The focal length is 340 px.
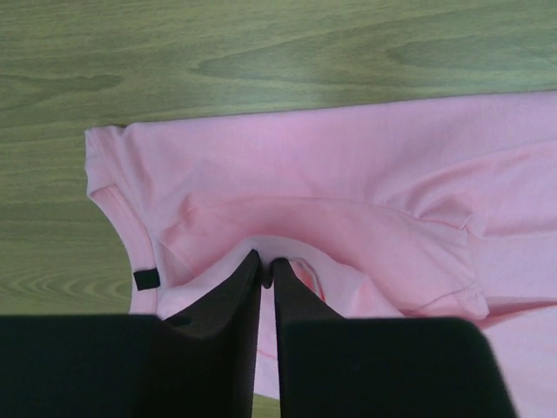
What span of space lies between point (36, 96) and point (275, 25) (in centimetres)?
17.7

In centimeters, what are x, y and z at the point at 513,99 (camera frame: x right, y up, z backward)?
(13.3, 6.5, -19.3)

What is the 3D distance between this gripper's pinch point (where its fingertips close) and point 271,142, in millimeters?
96

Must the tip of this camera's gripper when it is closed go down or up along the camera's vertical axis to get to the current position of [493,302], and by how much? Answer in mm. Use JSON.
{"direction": "down", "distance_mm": 46}

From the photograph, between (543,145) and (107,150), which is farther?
(107,150)

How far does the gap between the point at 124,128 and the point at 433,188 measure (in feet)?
0.69

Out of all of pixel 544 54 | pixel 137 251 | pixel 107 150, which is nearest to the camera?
pixel 544 54

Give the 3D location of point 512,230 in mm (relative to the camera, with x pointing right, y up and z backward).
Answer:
(149, -11, -217)

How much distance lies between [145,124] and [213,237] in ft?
0.30

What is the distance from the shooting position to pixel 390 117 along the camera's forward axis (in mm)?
207

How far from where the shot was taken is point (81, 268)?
284 mm

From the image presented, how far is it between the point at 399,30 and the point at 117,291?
0.28m

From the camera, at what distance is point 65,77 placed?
0.23 metres

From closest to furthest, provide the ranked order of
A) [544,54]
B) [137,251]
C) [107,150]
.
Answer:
[544,54], [107,150], [137,251]

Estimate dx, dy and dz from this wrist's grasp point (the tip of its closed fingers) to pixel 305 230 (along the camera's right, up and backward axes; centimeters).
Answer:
(2.3, 0.5, -8.9)

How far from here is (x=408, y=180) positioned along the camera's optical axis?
215mm

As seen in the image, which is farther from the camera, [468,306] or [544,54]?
[468,306]

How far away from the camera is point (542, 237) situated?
0.22 metres

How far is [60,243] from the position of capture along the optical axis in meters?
0.28

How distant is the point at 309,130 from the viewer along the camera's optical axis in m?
0.22

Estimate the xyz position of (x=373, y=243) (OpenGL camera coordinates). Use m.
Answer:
(0.064, -0.020, -0.234)

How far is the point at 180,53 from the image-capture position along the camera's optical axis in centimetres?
21.6

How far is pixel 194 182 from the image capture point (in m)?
0.23

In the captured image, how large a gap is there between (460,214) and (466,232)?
12 millimetres

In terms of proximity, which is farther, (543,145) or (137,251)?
(137,251)

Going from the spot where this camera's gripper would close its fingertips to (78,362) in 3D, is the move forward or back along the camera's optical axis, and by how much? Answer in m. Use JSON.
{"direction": "back", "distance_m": 0.107}

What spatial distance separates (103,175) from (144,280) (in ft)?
0.29
